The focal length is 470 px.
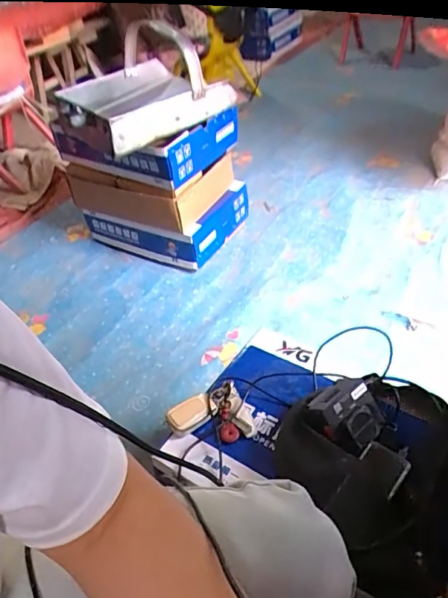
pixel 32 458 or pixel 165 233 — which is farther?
pixel 165 233

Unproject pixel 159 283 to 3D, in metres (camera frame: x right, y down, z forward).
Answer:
(-0.173, -0.041, 1.272)

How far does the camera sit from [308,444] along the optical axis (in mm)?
581

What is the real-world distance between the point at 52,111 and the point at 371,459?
1.910 m

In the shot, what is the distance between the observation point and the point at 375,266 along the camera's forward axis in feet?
4.281

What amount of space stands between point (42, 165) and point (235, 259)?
0.865 m

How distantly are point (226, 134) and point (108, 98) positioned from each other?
33.2 cm

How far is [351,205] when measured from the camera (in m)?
1.444

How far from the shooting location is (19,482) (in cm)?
23.7

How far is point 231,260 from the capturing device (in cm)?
132.5

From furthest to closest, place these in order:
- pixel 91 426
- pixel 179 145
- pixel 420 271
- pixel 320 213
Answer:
pixel 320 213, pixel 420 271, pixel 179 145, pixel 91 426

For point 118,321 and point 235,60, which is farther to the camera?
point 235,60

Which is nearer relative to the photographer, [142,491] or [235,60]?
[142,491]

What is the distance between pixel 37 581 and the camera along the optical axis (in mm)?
327

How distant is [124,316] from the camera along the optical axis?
3.860 feet

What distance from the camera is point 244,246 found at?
1.358 m

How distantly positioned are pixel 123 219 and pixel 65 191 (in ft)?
1.573

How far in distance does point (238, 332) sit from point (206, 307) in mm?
110

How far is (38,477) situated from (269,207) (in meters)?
1.330

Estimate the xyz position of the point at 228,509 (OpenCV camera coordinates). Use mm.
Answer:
(3, 146, 325)

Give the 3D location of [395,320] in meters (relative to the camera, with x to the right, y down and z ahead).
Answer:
(0.398, 0.049, 1.089)

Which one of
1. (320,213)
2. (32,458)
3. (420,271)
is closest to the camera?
(32,458)

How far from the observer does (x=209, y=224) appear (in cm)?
127.3
